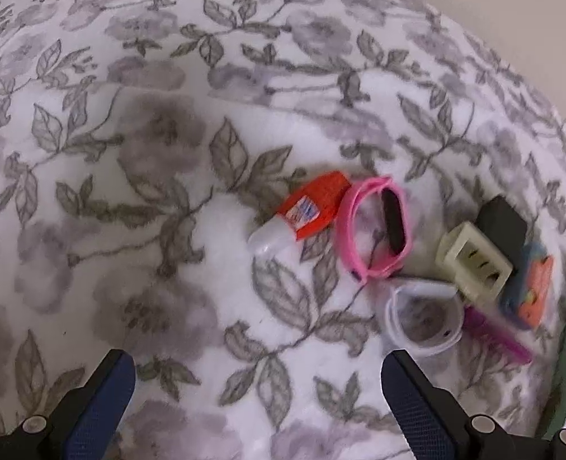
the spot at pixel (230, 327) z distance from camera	7.5 inches
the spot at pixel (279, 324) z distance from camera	7.7 inches
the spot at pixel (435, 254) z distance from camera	9.0 inches
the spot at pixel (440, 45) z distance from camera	12.7 inches
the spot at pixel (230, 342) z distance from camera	7.4 inches
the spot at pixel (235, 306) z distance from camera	7.7 inches
